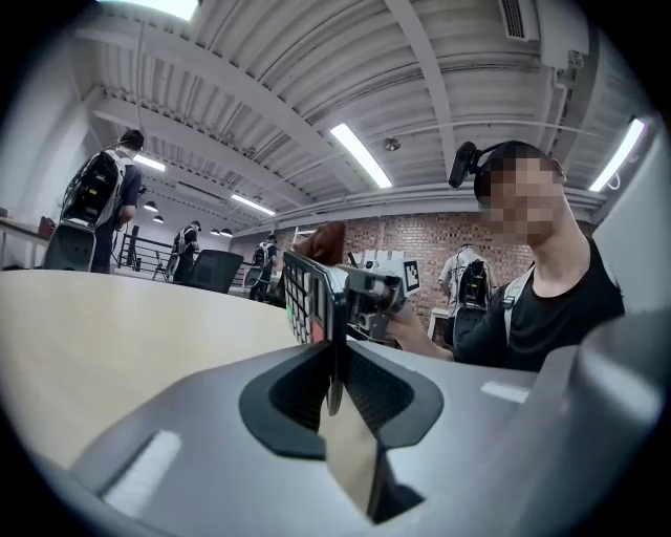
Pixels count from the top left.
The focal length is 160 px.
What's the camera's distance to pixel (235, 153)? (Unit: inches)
The camera is 92.5 in from pixel (235, 153).
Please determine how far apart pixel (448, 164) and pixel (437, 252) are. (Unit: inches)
Just about 51.4 in.
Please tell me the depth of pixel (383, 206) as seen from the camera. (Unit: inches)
Depth: 115.3 in.
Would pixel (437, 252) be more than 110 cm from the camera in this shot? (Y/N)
Y
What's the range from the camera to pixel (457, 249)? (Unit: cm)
It's about 204.0 cm away.
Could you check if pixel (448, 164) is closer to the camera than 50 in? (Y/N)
N
